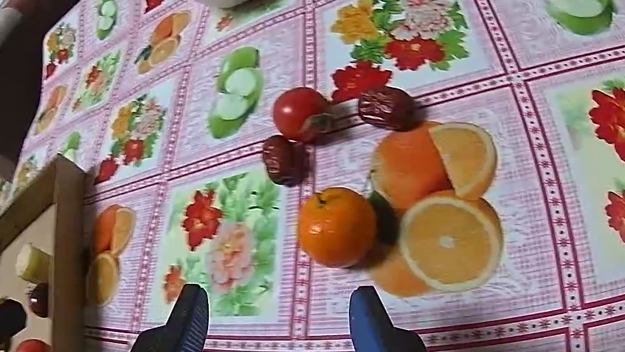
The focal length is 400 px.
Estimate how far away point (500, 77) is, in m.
0.18
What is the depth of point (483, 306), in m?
0.14
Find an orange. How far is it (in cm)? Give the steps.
Position in the image: (337, 218)
Edge pixels: (337, 187), (337, 267)
Span in the image = 267 - 187 = 80 px
Physical span ≈ 3.5 cm
Distance from the camera = focal length × physical span / span in the image = 400 × 3.5 / 80 = 17.5 cm
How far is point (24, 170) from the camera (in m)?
0.49
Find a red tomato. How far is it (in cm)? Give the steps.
Position in the image: (301, 116)
Edge pixels: (278, 129), (326, 99)
Span in the image = √((326 - 278)² + (129 - 99)²) = 57 px
Physical span ≈ 3.1 cm
Distance from the camera = focal length × physical span / span in the image = 400 × 3.1 / 57 = 21.8 cm
